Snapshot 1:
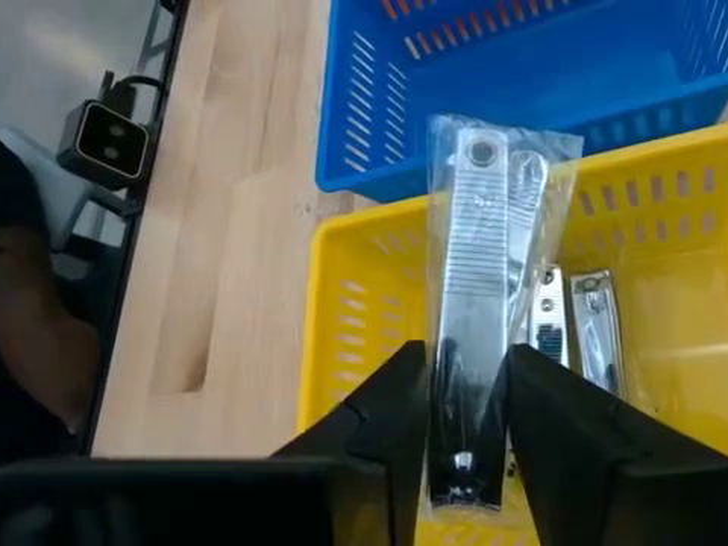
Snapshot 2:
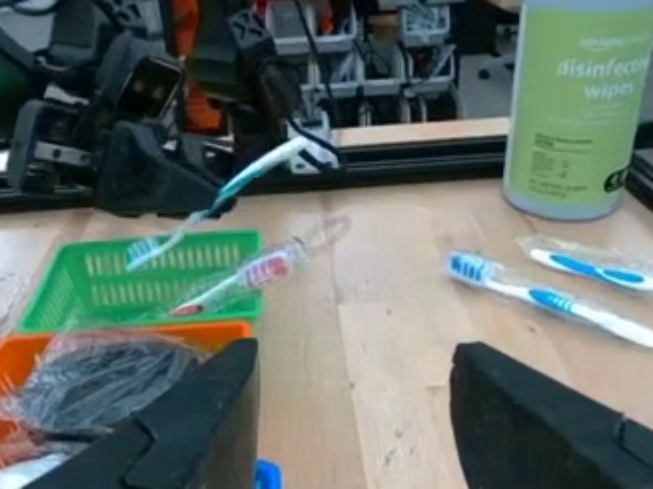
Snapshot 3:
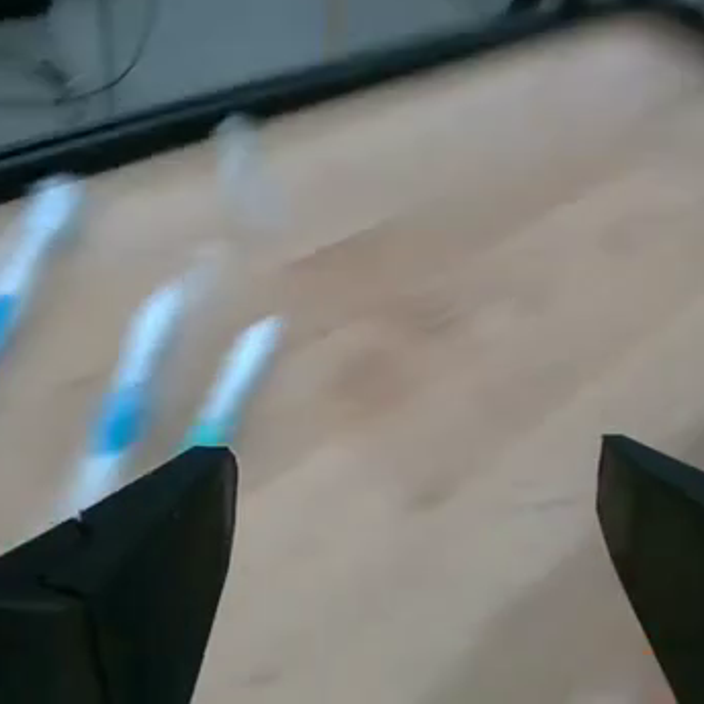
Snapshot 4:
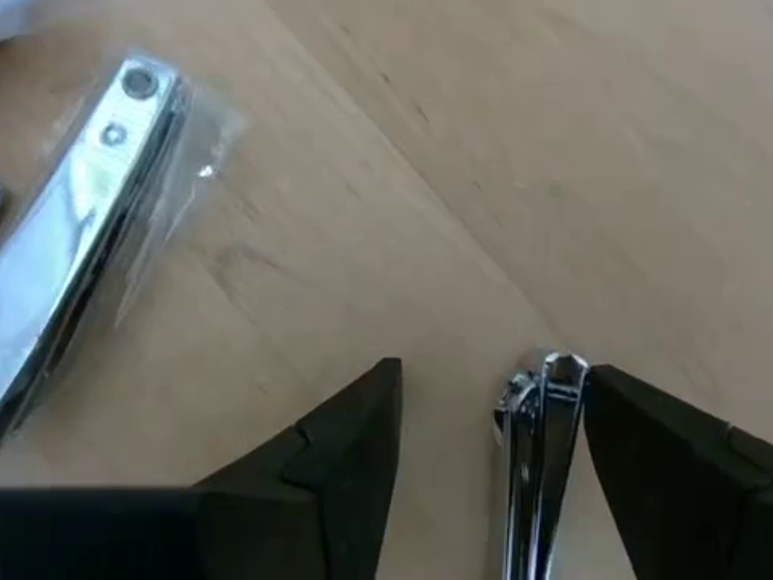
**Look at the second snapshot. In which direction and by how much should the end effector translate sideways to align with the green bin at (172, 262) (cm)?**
left 10.2

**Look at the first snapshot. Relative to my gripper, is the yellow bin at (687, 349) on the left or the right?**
right

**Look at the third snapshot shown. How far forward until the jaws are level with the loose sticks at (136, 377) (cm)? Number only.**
16.6

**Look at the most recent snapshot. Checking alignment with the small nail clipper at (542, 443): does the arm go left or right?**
right

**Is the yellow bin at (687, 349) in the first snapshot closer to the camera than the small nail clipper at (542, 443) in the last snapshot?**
No.

